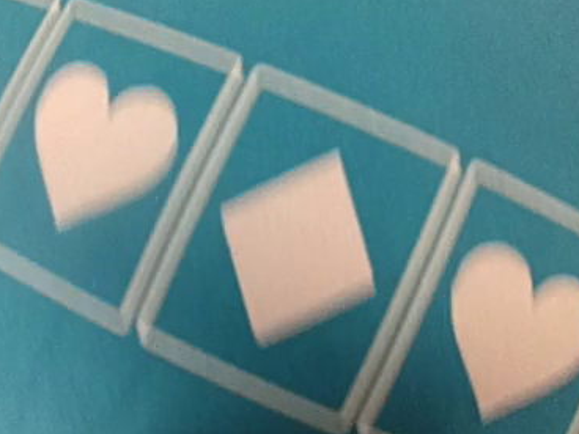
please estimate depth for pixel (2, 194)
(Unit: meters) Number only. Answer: 0.100
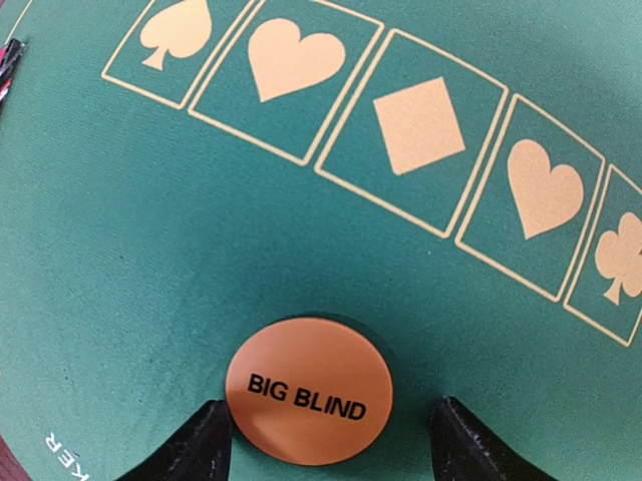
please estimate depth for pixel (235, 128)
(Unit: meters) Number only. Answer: 0.096
